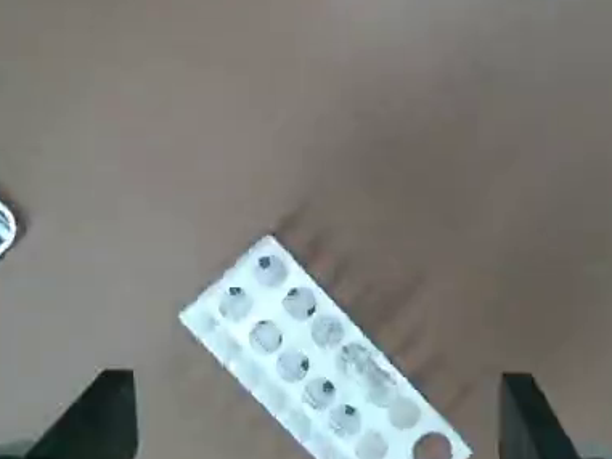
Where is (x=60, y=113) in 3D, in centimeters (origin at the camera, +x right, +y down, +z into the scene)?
(-20.6, -9.9, 53.4)

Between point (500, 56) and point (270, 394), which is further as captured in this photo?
point (500, 56)

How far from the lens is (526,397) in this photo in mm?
123

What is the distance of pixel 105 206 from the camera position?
0.537 meters

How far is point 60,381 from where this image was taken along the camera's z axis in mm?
534

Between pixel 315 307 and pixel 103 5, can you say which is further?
pixel 103 5

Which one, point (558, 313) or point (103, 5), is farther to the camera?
point (558, 313)

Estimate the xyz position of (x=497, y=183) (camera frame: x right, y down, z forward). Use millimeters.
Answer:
(180, -43, 574)

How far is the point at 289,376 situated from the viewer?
1.514ft

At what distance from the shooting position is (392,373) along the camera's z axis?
18.46 inches

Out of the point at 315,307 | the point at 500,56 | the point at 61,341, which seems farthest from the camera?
the point at 500,56

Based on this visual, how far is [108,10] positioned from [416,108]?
0.935 feet

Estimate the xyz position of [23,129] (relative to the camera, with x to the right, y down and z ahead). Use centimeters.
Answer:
(-23.4, -8.4, 53.1)

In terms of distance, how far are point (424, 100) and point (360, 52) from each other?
0.074 metres

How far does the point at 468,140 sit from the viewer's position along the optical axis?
570 millimetres

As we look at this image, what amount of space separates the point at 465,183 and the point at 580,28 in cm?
19.9

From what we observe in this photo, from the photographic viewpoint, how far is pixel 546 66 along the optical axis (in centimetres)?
57.9

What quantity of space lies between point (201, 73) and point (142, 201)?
0.122m

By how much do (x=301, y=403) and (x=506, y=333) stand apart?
22.2cm

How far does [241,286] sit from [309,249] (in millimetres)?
100

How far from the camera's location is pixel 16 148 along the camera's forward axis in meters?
0.530

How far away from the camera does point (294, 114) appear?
1.817ft

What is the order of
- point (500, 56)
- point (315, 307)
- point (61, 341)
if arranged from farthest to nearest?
point (500, 56) > point (61, 341) > point (315, 307)
